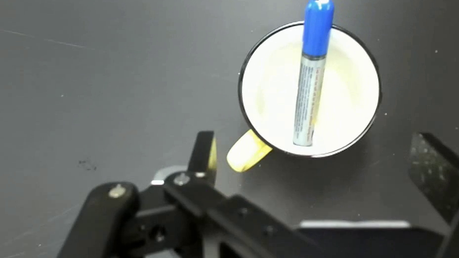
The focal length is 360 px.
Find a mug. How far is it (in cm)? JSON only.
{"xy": [270, 69], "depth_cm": 25.2}
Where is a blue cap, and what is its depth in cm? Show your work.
Position in the image: (320, 8)
Opposite edges: (304, 24), (331, 27)
Span in the image = √((331 − 304)² + (27 − 24)²) = 27 px
Actual span ≈ 1.7 cm
Distance = focal length × actual span ÷ span in the image = 360 × 1.7 ÷ 27 = 22.7 cm
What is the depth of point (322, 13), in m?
0.228
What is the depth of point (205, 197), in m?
0.104
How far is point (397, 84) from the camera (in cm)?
32.1
